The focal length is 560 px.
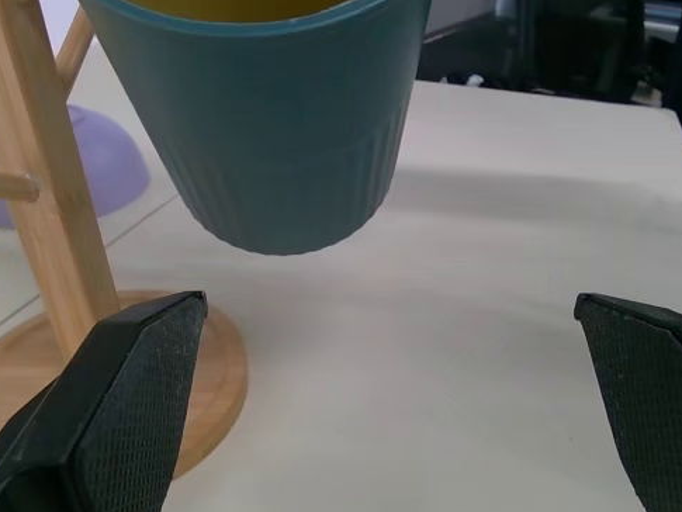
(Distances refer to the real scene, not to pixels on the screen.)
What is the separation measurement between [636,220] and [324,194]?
0.333 m

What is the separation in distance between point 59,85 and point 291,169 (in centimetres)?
9.8

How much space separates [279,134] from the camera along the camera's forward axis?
13.0 cm

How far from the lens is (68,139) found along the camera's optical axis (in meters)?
0.195

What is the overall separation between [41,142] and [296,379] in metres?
0.152

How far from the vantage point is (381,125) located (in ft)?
0.488

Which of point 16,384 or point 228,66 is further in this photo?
point 16,384

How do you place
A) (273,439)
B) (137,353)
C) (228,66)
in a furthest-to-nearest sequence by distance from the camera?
(273,439), (228,66), (137,353)

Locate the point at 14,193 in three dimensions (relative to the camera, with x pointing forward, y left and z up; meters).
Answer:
(0.185, 0.109, 0.021)

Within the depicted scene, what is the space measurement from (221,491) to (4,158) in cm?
14.7

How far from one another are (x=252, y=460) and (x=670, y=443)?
188 millimetres

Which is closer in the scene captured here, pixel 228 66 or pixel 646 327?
pixel 646 327

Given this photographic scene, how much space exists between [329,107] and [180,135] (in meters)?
0.043

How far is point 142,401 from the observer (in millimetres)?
73

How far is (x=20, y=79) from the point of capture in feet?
0.569

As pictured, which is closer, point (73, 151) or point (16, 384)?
point (73, 151)

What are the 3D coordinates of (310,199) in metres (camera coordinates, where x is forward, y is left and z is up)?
(0.160, 0.009, 0.016)

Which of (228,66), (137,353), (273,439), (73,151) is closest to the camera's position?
(137,353)

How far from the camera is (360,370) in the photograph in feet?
0.902

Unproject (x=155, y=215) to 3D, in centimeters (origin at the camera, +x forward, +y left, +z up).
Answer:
(40.7, 13.6, 2.9)

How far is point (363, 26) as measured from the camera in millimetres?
111

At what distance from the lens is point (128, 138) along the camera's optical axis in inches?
17.60

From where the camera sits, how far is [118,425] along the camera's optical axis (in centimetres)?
6.6
